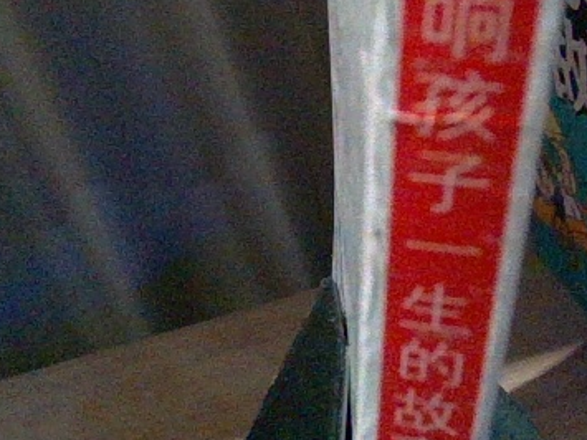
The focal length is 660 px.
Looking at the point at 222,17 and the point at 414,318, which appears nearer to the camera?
the point at 414,318

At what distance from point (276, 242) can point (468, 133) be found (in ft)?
1.575

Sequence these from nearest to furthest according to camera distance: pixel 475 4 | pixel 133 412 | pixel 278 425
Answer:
1. pixel 475 4
2. pixel 278 425
3. pixel 133 412

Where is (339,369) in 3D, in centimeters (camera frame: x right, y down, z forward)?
(0.6, 1.8, 8.0)

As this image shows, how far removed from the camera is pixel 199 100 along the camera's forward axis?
48.3cm

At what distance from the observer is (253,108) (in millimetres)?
485

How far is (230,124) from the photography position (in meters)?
0.491

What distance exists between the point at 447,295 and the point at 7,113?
0.489 metres

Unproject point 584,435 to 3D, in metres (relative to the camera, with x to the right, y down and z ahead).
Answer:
(0.118, 0.087, 0.271)

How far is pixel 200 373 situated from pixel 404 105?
394 millimetres

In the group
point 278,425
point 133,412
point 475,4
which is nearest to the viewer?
point 475,4

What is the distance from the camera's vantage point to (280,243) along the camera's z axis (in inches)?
20.88

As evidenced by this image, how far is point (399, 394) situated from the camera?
62 mm

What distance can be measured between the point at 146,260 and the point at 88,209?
0.199ft

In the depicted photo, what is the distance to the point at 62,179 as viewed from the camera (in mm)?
506

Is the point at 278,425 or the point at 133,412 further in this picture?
the point at 133,412

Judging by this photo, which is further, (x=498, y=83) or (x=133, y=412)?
(x=133, y=412)

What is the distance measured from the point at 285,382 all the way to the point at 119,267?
477 millimetres

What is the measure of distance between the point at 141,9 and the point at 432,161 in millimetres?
443

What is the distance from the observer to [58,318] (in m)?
0.549

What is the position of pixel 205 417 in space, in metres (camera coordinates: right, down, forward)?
(-0.048, 0.109, 0.377)

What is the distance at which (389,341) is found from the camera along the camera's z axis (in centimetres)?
6.1

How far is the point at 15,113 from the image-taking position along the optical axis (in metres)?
0.485
